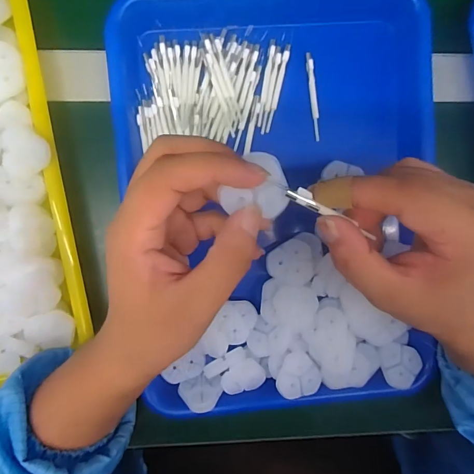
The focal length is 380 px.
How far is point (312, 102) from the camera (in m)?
0.31
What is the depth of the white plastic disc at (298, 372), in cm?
30.7
